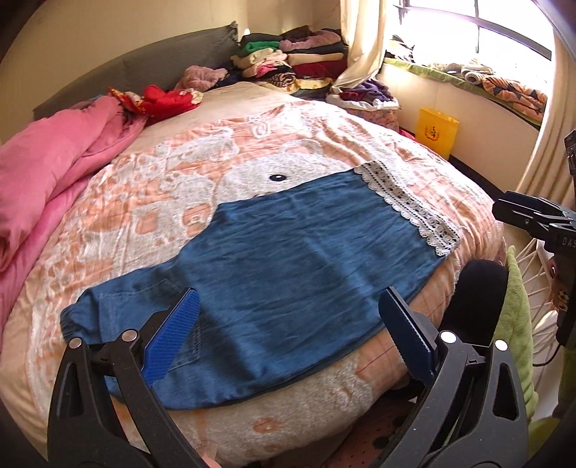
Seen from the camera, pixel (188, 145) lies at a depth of 51.3 cm.
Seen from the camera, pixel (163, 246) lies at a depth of 27.8 cm.
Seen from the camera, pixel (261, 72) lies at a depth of 136.7 cm.
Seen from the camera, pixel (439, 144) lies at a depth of 121.9 cm.
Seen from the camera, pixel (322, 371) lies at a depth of 18.0 cm.
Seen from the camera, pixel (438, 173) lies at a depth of 38.7 cm.
